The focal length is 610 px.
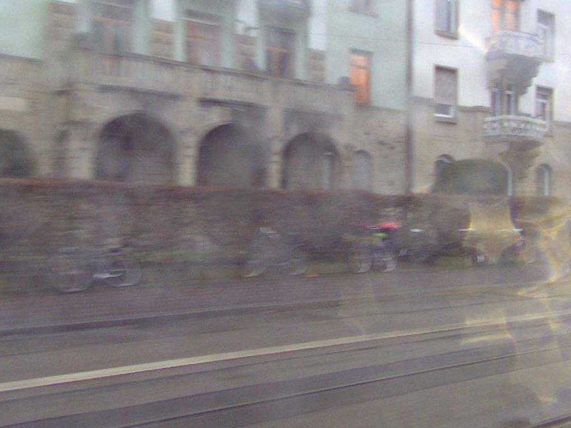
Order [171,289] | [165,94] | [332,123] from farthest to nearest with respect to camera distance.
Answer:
[332,123] → [165,94] → [171,289]

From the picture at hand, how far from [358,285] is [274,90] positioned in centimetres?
824

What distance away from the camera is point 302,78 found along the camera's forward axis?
19.4 metres

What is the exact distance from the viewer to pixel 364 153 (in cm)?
2471

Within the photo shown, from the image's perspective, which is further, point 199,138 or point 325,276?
point 199,138

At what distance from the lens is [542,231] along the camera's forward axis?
21.4 m

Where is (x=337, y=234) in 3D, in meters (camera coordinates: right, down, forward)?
(1.23, 0.50, 15.62)

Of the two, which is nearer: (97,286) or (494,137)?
(97,286)

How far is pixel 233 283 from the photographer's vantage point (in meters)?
12.0

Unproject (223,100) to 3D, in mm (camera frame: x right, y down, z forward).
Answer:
(-1776, -3098, 17468)

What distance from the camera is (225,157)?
19.6 metres

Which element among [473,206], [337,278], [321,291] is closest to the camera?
[321,291]

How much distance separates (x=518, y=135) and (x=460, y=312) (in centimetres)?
2035

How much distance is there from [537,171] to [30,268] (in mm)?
28597

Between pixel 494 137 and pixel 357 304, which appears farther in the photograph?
pixel 494 137

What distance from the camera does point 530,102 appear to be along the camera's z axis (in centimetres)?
3192

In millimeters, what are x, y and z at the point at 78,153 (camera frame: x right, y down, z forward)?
(-5172, -1459, 14787)

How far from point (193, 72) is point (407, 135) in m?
11.6

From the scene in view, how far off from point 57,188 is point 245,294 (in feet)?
12.5

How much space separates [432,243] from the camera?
61.8 ft

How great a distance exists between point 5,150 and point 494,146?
22.4m

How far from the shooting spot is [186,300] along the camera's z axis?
31.3 ft

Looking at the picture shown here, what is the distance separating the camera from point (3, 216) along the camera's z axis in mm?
11121
